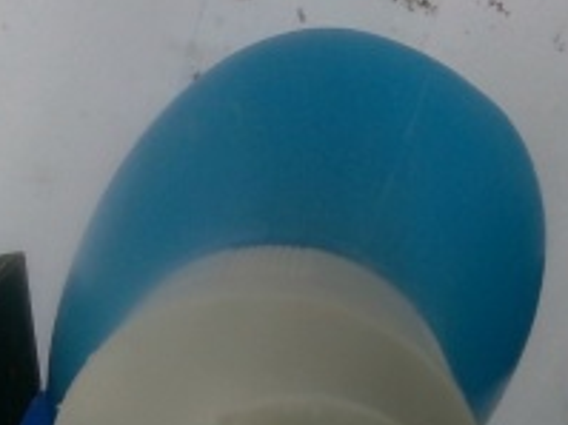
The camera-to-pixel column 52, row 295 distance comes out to 236 mm.
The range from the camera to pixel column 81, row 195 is 228 mm.
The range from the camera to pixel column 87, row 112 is 220 mm.
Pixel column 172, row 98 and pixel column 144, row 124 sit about 14 mm from each other.
